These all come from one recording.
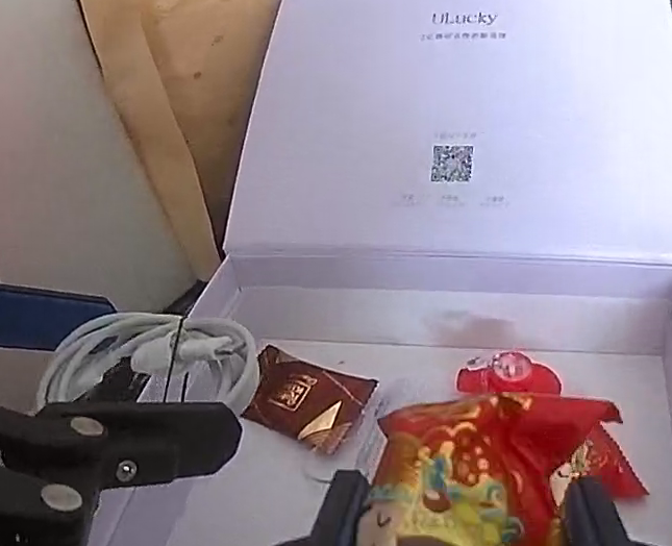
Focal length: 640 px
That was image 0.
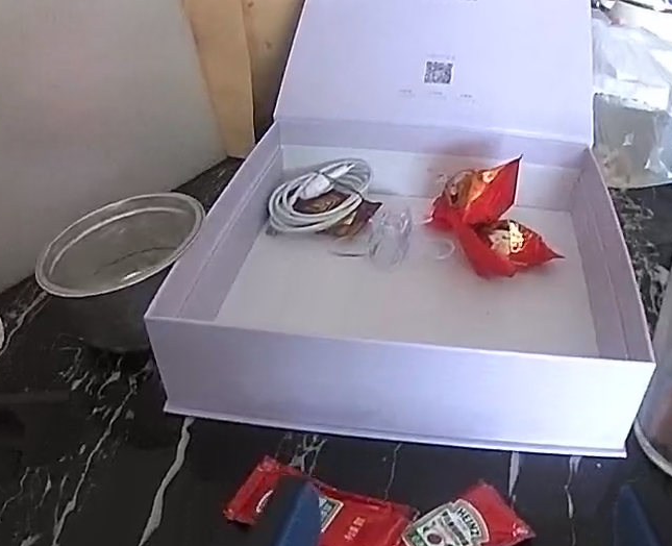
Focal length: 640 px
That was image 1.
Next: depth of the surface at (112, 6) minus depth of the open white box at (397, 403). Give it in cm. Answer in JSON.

{"estimate_cm": 14.3}

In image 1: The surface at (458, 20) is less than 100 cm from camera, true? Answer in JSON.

{"estimate": true}

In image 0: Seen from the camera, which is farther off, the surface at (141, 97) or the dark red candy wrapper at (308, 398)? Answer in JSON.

{"estimate": "surface at (141, 97)"}

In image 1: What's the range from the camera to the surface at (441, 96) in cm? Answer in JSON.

{"estimate_cm": 43.8}

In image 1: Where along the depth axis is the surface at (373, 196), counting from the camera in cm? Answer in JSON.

{"estimate_cm": 46.7}

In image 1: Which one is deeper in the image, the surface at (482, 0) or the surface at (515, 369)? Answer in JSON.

{"estimate": "surface at (482, 0)"}

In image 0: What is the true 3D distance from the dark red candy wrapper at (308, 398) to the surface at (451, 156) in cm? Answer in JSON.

{"estimate_cm": 13.2}

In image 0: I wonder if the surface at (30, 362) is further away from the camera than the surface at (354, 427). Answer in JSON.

{"estimate": true}

